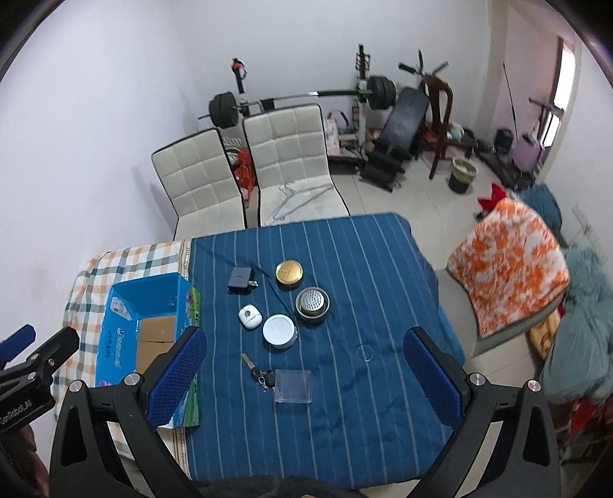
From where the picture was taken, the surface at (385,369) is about 439 mm away.
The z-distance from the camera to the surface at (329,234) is 647 mm.
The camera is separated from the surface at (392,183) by 1861 mm.
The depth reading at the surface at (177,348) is 87 mm.
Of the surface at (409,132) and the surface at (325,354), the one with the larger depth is the surface at (409,132).
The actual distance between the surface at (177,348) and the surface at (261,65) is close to 2322 mm.
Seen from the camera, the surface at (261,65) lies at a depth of 1546 mm.
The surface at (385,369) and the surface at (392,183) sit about 1782 mm from each other.
